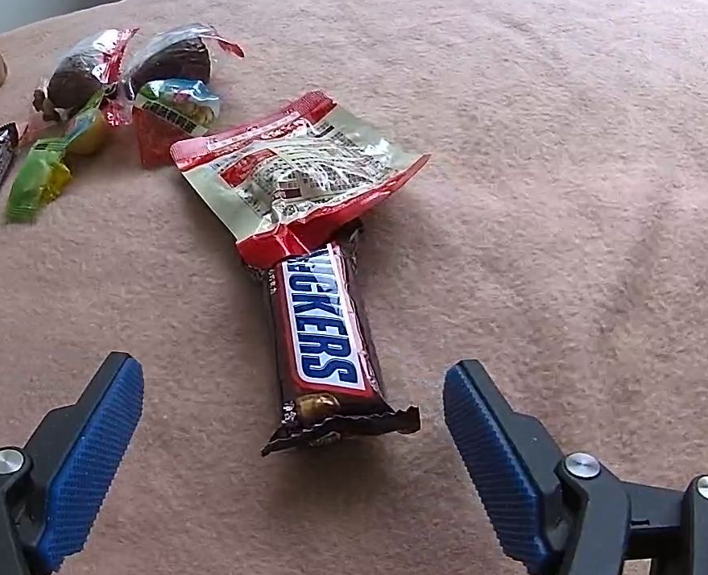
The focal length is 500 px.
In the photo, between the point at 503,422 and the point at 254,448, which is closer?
the point at 503,422

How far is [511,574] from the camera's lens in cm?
10.4

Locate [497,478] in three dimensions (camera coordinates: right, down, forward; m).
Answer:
(0.028, 0.036, 0.086)

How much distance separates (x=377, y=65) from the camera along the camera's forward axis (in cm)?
22.8

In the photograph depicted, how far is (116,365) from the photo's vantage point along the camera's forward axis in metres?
0.100

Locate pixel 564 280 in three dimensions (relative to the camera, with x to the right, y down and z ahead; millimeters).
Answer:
(66, -1, 147)

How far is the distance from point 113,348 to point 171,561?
0.247 ft

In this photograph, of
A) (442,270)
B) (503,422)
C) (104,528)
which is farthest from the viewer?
(442,270)

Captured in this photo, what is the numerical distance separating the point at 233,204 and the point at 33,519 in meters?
0.126

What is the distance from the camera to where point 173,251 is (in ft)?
0.571

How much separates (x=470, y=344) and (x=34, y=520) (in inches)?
4.63

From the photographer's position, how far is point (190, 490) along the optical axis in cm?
12.4

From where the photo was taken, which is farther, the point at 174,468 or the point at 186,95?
the point at 186,95

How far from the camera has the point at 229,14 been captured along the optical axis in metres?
0.286

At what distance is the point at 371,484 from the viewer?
12.2cm

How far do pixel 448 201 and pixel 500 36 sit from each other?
0.416ft

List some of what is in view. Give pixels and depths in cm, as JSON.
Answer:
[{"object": "red-and-white pouch", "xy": [299, 179], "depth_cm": 16.3}]

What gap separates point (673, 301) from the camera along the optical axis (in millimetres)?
137
